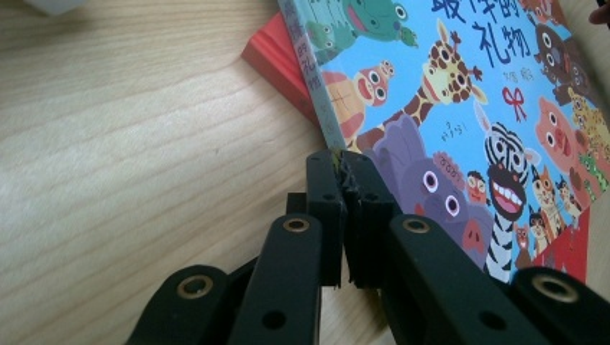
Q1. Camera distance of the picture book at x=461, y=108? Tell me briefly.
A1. Roughly 16.0 cm.

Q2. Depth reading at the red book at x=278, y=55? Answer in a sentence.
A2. I'd estimate 11.8 cm.

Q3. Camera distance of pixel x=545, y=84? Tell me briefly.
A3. Approximately 21.7 cm.

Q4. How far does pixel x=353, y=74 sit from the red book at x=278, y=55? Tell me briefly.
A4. About 3.2 cm.

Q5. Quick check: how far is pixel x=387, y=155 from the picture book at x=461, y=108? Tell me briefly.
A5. ~7.2 cm

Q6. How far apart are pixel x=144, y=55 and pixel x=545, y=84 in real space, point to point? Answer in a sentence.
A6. The distance is about 25.2 cm.

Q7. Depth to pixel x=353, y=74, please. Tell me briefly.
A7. About 12.8 cm from the camera.

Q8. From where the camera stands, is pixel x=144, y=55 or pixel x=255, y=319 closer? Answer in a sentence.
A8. The closer one is pixel x=255, y=319.

